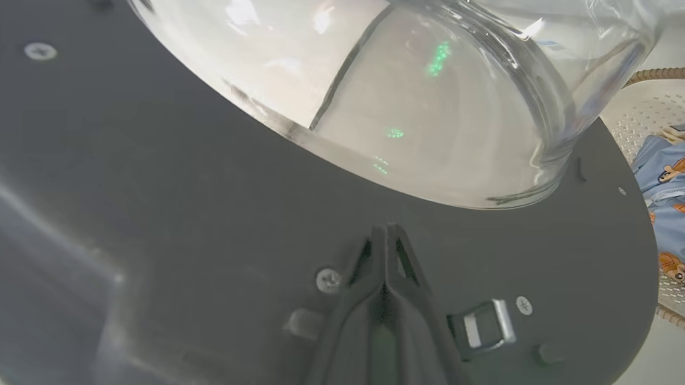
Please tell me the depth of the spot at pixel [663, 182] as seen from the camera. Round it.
roughly 15 inches

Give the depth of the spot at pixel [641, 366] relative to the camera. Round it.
roughly 16 inches

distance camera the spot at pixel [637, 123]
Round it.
roughly 16 inches

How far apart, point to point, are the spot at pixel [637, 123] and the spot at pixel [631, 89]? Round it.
roughly 3 inches

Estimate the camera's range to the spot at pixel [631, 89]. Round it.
roughly 15 inches

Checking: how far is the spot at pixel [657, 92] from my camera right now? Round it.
roughly 14 inches

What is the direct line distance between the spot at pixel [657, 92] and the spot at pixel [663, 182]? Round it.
roughly 4 inches

